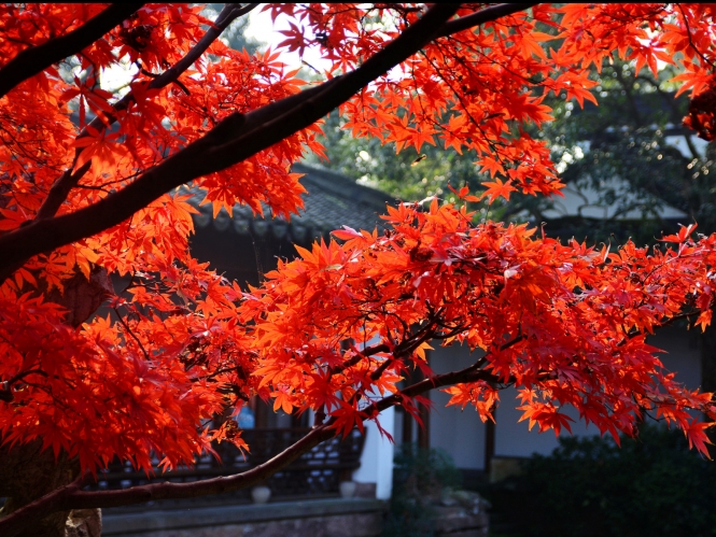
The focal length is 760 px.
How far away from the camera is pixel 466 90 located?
107 inches

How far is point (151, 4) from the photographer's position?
2453mm

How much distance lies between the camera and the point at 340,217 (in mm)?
9407

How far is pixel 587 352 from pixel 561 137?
934 centimetres

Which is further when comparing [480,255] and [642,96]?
[642,96]

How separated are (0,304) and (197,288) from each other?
1089 mm

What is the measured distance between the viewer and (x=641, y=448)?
35.4 feet

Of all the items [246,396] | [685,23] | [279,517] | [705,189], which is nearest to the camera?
[685,23]

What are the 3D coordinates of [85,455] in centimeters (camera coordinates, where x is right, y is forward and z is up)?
(-84, 235, -58)

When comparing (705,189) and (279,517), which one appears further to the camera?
(705,189)

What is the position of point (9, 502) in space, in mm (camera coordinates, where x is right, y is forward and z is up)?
(-1718, 3749, -1151)

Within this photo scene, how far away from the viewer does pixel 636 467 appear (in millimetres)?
10481

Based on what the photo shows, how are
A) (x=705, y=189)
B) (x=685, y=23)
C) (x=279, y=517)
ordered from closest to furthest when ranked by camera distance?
(x=685, y=23) < (x=279, y=517) < (x=705, y=189)

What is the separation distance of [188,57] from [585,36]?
1.38 meters

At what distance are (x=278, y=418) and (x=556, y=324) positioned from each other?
7.67 m

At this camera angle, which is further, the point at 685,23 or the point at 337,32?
the point at 337,32

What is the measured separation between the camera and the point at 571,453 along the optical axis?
38.2 feet

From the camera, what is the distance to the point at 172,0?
2.17 metres

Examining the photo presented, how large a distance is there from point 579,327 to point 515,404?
1186 centimetres

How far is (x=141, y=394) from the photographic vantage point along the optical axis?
229cm

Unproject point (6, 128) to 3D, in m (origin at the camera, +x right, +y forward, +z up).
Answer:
(-1.42, 3.09, 0.57)

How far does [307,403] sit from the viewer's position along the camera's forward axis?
2.98 meters

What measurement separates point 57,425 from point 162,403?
390 millimetres
